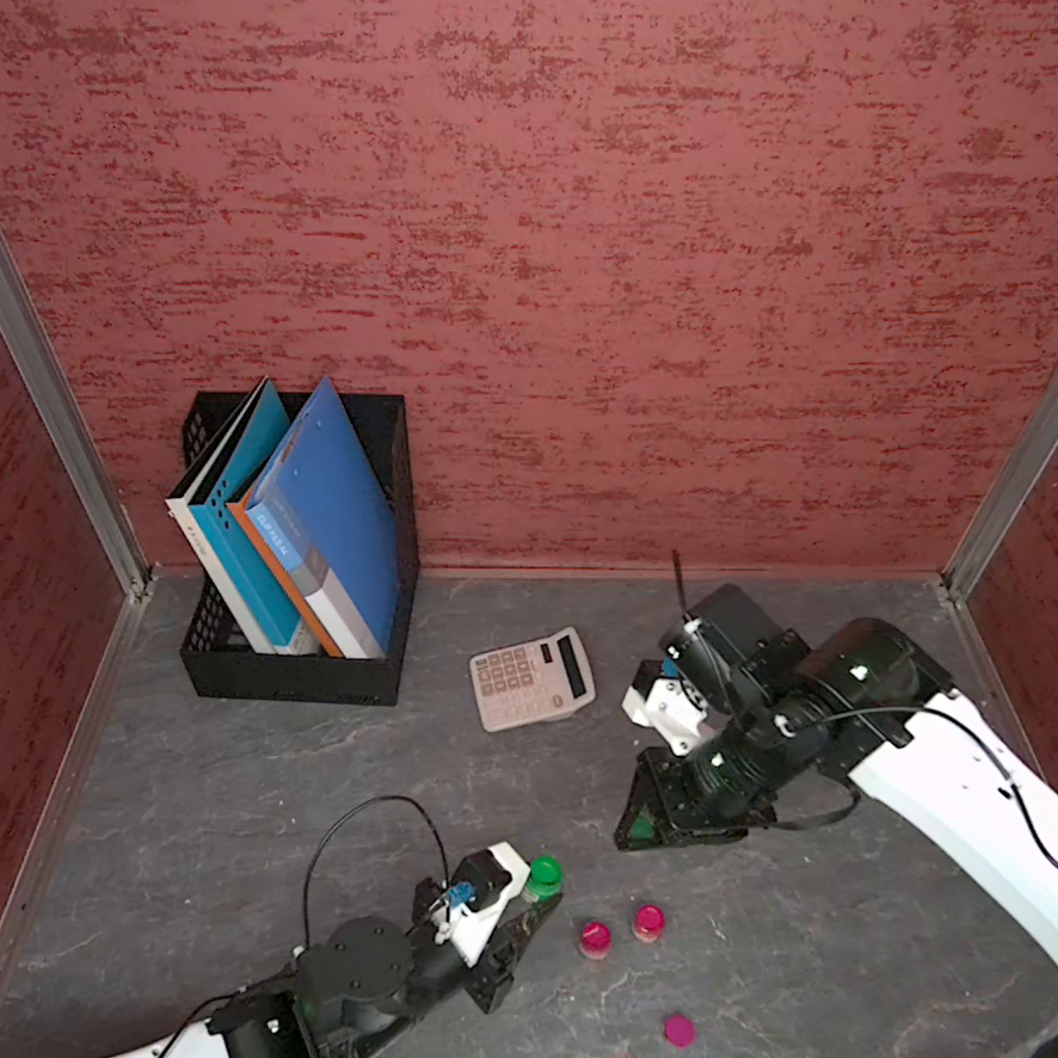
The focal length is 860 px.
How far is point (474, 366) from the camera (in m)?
1.012
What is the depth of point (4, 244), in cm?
89.8
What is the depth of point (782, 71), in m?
0.778
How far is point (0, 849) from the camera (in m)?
0.956
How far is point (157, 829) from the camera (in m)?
0.979
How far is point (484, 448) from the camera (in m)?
1.101
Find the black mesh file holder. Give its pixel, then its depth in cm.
(219, 646), 113.7 cm
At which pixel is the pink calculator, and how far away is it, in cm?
(530, 682), 109.1 cm
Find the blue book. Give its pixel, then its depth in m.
(327, 514), 1.063 m
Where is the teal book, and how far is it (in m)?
(262, 424), 0.963 m
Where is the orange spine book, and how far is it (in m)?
(241, 510), 0.879 m
